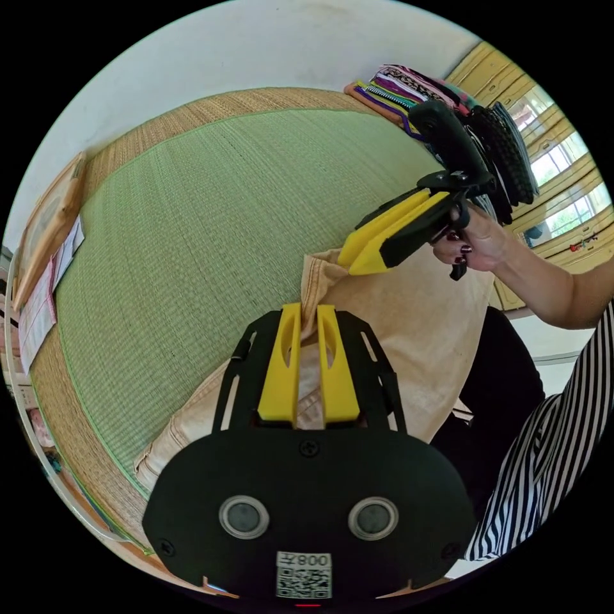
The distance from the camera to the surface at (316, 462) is 1.7 in.
